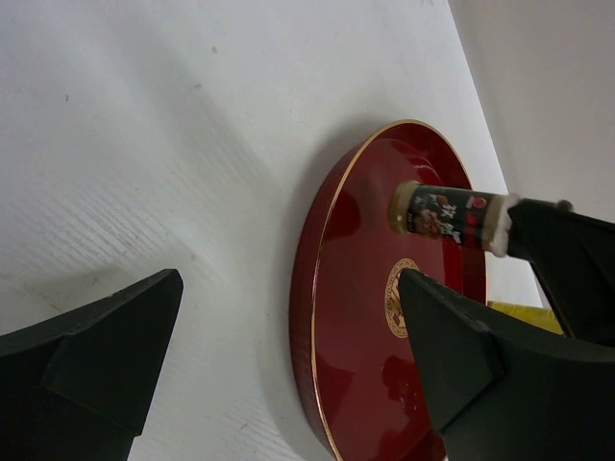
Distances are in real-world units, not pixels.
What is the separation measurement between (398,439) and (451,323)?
11.01 inches

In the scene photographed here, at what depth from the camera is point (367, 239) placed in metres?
0.29

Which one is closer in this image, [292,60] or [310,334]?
[310,334]

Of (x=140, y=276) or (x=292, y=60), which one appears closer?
(x=140, y=276)

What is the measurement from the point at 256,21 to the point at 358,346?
229mm

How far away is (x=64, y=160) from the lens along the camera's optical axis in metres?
0.15

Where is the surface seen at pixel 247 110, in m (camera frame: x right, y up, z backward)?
(-0.030, 0.071, -0.213)

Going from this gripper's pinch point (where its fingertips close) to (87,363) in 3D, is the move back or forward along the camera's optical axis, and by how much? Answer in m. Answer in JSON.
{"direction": "back", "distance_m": 0.059}

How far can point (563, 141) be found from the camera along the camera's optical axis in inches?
20.56

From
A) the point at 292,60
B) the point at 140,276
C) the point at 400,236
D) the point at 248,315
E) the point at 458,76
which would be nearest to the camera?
the point at 140,276

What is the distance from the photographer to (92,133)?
0.504 ft

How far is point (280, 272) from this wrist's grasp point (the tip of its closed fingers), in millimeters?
80

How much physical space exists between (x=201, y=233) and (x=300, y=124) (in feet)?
0.34

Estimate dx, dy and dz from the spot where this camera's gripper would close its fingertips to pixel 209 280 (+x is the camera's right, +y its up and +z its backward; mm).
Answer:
(-42, -7, -43)

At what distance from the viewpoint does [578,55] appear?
44.0cm

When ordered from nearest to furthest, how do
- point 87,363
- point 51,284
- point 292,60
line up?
1. point 87,363
2. point 51,284
3. point 292,60

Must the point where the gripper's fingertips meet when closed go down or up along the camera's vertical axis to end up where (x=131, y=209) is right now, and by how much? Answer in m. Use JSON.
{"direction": "up", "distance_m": 0.028}

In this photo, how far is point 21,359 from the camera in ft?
0.23

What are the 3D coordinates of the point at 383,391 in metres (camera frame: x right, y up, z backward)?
(0.068, -0.128, -0.306)

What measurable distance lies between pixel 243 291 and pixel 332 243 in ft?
0.26

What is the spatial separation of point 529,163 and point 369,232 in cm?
42.4

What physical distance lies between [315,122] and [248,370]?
16.4 cm

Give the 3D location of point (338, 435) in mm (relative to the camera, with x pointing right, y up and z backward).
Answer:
(27, -139, -259)

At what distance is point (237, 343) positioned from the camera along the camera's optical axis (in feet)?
0.67

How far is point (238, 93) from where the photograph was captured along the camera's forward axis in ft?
0.68

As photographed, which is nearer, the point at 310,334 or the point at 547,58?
the point at 310,334

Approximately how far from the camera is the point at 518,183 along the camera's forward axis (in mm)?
610
